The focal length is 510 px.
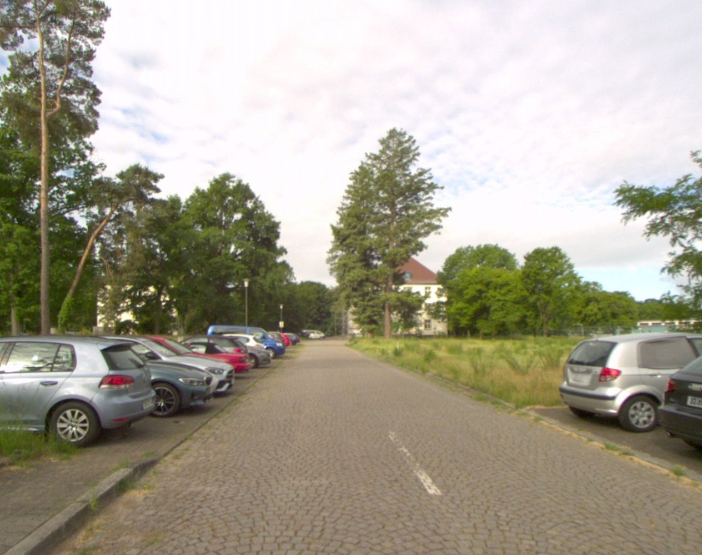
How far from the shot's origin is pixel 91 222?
51950mm

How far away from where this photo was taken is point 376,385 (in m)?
15.4

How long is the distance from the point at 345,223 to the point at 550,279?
27.6 m

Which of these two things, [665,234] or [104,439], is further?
[665,234]

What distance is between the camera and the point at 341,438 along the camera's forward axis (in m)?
7.70

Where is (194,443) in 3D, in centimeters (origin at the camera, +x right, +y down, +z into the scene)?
(-246, 258, 748)

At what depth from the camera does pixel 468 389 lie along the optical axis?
14.0m

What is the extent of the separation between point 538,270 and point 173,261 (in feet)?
152

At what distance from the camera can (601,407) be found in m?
7.66

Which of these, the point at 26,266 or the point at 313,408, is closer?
the point at 313,408

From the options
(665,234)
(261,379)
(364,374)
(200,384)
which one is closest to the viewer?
(200,384)

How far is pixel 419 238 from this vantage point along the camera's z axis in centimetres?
7543

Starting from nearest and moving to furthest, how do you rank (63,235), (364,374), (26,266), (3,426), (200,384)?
(3,426) < (200,384) < (364,374) < (26,266) < (63,235)

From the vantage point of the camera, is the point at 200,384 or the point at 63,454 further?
the point at 200,384

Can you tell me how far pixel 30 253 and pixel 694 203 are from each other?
5372 cm

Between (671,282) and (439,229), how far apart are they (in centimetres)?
6361

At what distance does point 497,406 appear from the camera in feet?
36.7

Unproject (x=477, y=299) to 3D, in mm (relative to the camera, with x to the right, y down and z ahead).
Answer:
(18824, 3702, 77547)

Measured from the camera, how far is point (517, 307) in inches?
2465

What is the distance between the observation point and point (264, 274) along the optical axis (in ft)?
259

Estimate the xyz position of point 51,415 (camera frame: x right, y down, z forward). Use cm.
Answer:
(-389, 178, 616)

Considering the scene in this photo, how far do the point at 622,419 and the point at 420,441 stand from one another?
298cm

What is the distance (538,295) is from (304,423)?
56673mm
